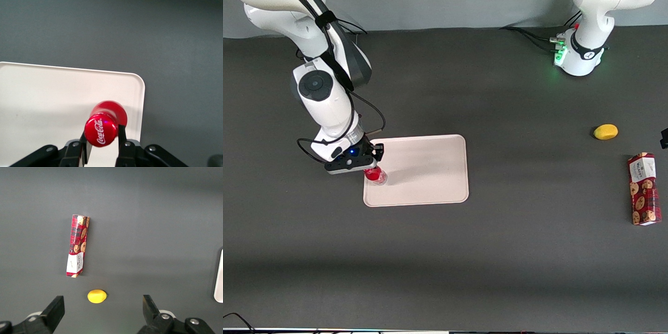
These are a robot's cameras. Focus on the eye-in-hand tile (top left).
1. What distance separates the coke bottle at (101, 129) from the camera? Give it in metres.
It's 0.111 metres away.
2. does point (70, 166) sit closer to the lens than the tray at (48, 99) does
yes
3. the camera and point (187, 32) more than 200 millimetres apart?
yes
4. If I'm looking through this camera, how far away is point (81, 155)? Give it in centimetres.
It's roughly 10.8 centimetres from the lens.
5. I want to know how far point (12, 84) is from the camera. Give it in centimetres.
35.5 centimetres.
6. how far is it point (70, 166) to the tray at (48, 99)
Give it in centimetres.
Estimated: 30.5 centimetres.
